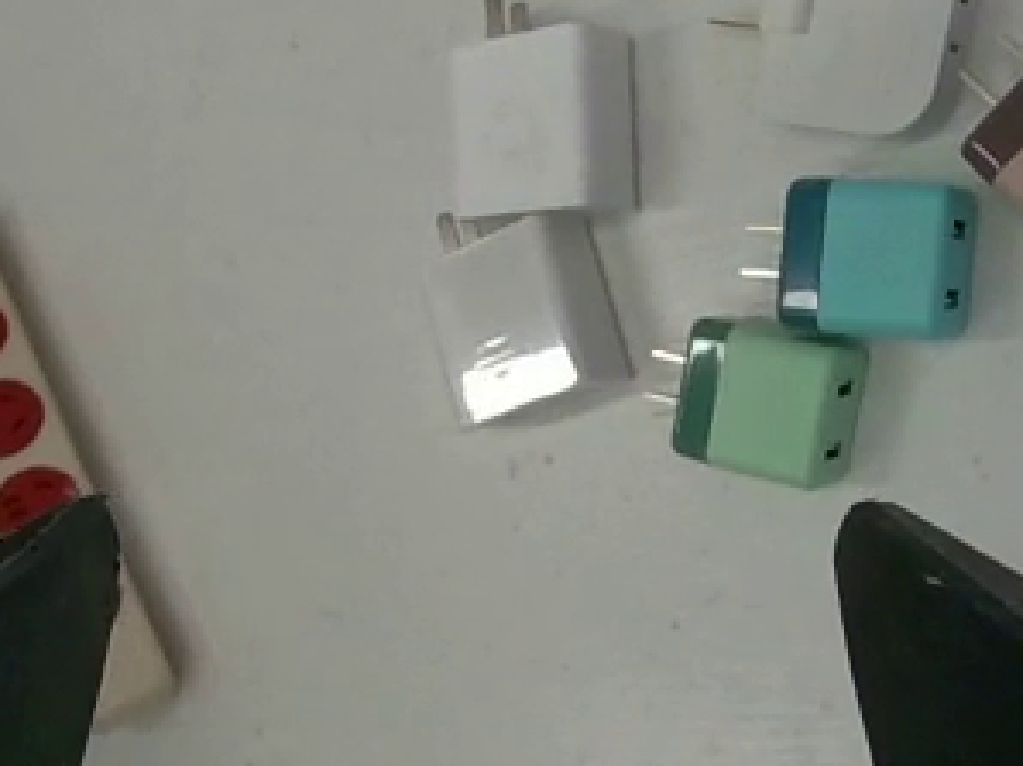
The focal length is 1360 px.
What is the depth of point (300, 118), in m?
0.515
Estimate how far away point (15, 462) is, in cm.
57.5
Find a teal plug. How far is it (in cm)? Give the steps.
Location: (877, 252)
Opposite edges: (782, 253), (974, 264)
Size in pixels = sqrt((974 - 782)^2 + (264 - 253)^2) = 192 px
Physical size ≈ 4.9 cm
Distance = focal length * physical size / size in pixels = 1360 * 4.9 / 192 = 34.7 cm
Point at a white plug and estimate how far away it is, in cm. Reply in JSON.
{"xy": [859, 12], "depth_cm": 36.0}
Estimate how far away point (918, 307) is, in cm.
34.4
